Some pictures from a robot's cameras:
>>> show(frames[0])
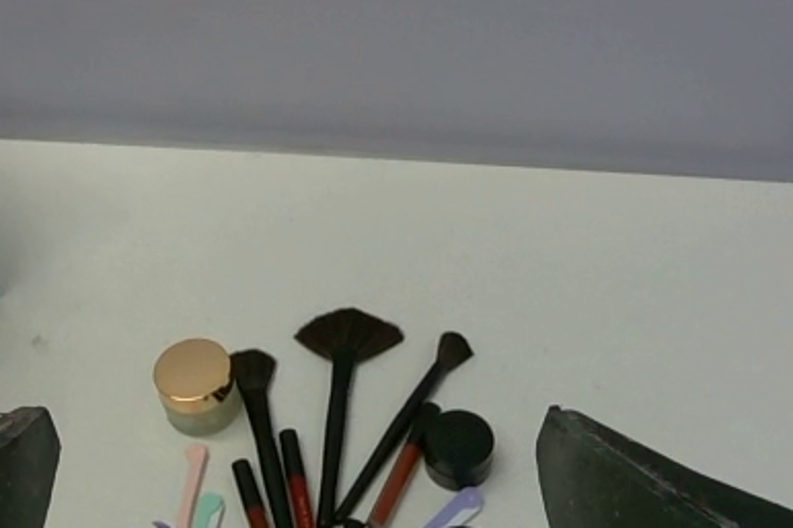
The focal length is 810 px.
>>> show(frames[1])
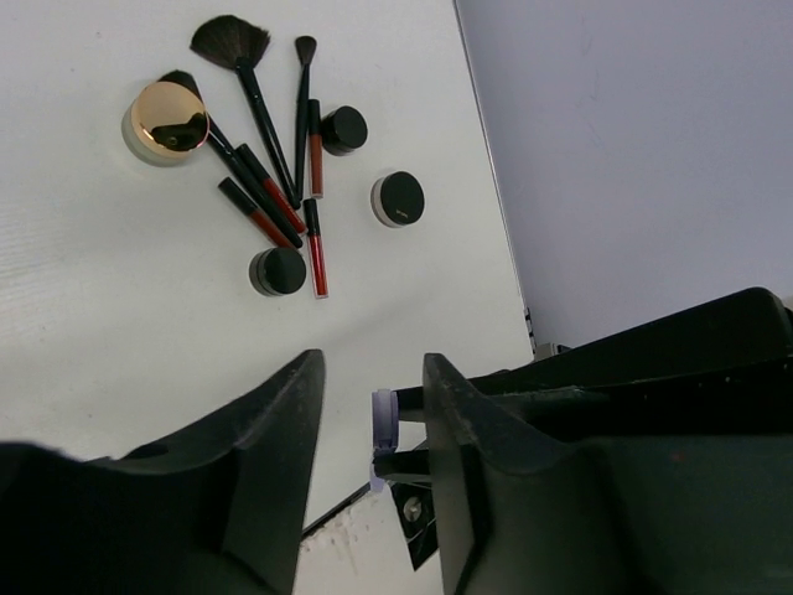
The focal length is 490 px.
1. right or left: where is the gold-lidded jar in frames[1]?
left
